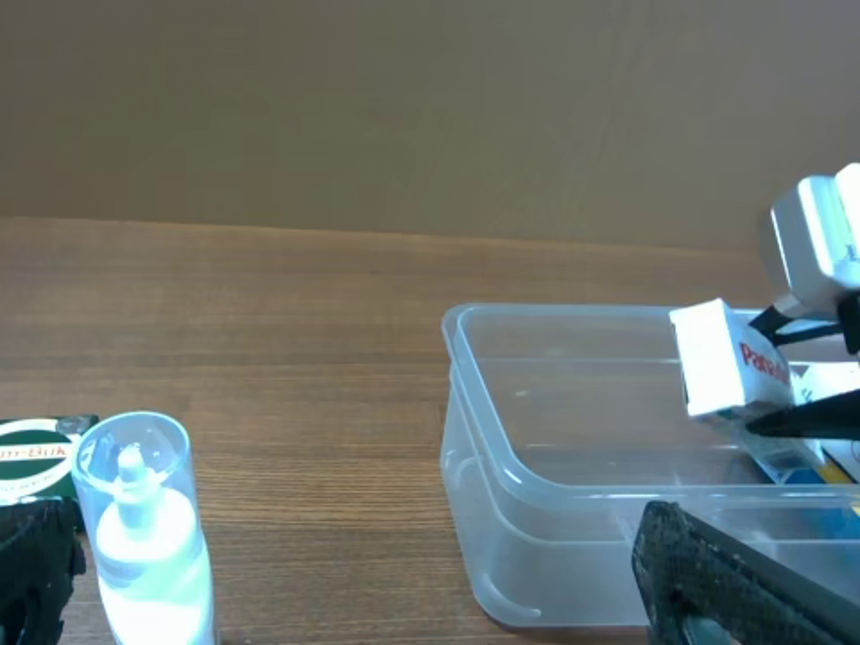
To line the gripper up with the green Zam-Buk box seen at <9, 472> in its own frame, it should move 16.9 cm to the left and 11.5 cm down.
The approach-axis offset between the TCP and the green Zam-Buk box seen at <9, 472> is 14.8 cm.
